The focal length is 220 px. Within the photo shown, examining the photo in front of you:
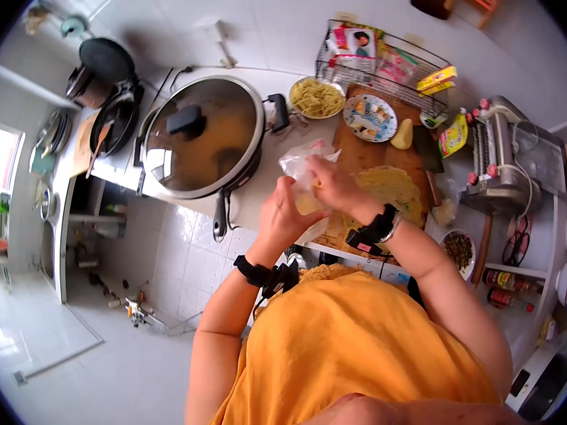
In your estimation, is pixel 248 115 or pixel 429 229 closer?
pixel 248 115

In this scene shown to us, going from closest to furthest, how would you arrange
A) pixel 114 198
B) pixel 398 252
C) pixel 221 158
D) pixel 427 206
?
pixel 398 252, pixel 221 158, pixel 427 206, pixel 114 198

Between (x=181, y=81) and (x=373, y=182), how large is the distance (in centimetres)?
87.0

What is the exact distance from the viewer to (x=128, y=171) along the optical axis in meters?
0.810

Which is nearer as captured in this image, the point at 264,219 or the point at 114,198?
the point at 264,219

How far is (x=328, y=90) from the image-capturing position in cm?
64.7

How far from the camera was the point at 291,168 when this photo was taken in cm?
43.5

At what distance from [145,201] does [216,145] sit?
4.341 feet

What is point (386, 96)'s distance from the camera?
60.3 centimetres

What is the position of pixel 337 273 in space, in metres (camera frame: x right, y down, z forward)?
(0.113, 0.127, 0.432)

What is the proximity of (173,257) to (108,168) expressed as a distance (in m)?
0.835

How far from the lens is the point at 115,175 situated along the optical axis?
32.60 inches

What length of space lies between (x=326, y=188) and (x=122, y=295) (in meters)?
1.720

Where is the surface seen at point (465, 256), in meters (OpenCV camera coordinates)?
(0.636, 0.148, 0.548)

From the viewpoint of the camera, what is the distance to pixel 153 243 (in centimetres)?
148.5

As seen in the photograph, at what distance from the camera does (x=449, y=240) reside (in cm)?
57.6

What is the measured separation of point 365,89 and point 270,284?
0.679m

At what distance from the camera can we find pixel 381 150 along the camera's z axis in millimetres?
629

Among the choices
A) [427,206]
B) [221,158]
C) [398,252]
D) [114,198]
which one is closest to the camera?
[398,252]

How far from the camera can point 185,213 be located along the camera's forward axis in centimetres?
151.3

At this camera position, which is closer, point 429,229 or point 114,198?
point 429,229

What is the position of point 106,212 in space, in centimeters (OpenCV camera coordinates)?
(-148.7, -1.4, 137.9)

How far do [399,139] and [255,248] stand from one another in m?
0.541
